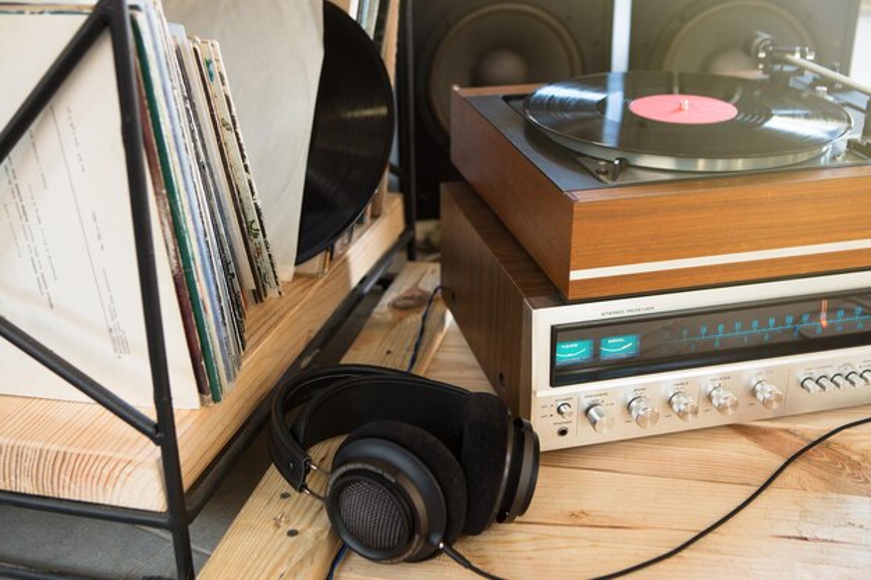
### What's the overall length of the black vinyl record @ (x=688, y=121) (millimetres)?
Around 275 millimetres.

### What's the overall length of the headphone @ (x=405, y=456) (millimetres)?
Around 201 millimetres.

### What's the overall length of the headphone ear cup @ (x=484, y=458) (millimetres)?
Around 104 millimetres.

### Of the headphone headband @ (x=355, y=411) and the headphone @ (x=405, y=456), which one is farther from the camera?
The headphone headband.

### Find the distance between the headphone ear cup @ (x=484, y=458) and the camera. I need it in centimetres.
Around 104 centimetres.

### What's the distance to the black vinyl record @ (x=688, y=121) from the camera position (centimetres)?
Around 117 centimetres.

